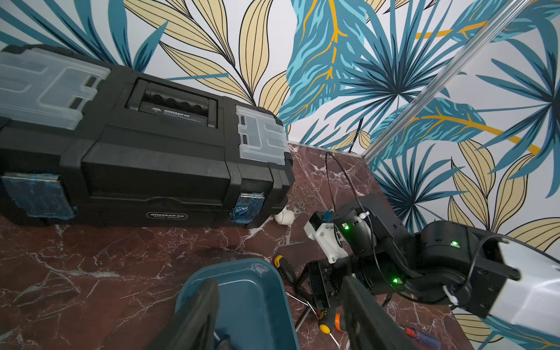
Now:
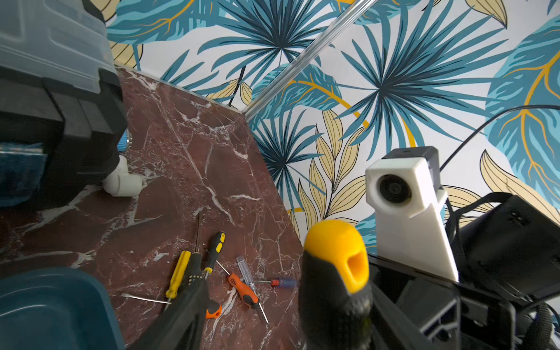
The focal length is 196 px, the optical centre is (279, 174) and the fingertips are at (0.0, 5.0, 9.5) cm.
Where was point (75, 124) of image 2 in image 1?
[277, 182]
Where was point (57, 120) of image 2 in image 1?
[271, 181]
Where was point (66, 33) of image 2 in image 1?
[272, 138]
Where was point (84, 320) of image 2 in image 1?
[269, 297]
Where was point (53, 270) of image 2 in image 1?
[261, 260]
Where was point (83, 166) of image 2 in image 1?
[275, 203]
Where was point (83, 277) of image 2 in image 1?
[272, 268]
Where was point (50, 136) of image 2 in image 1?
[267, 189]
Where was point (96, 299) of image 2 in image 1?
[278, 284]
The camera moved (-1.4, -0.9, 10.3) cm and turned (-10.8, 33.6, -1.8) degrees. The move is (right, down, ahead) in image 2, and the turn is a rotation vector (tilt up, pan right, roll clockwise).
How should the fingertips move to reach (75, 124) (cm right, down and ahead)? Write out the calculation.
In image 1: (277, 182)
Lens distortion: small
Corrected for the turn = (277, 182) rotated by (10.8, -33.6, 1.8) degrees = (145, 139)
Disparity in x = 145 - 75 = 70 px
Pixels from centre = 145 - 279 = -134 px
Depth = (focal length * move right - pixels from centre * move ahead) / disparity = (196 * (-1.4) - (-134) * 10.3) / 70 = (-274.4 - (-1380.2)) / 70 = 1105.8 / 70 = 15.8 cm
Right of the camera: about -16.5 cm
Down from the camera: about -3.8 cm
From the fingertips = (right, down, depth) - fingertips = (-16.5, -3.8, 15.8) - (0.0, 5.0, 9.5) = (-16.5, -8.8, 6.3) cm
Is that point where the fingertips would close? no
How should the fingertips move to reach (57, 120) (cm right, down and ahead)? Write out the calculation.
In image 1: (271, 181)
Lens distortion: small
Corrected for the turn = (271, 181) rotated by (10.8, -33.6, 1.8) degrees = (136, 137)
Disparity in x = 136 - 57 = 79 px
Pixels from centre = 136 - 279 = -143 px
Depth = (focal length * move right - pixels from centre * move ahead) / disparity = (196 * (-1.4) - (-143) * 10.3) / 79 = (-274.4 - (-1472.9)) / 79 = 1198.5 / 79 = 15.2 cm
Right of the camera: about -17.2 cm
Down from the camera: about -3.9 cm
From the fingertips = (right, down, depth) - fingertips = (-17.2, -3.9, 15.2) - (0.0, 5.0, 9.5) = (-17.2, -8.9, 5.7) cm
Is that point where the fingertips would close? no
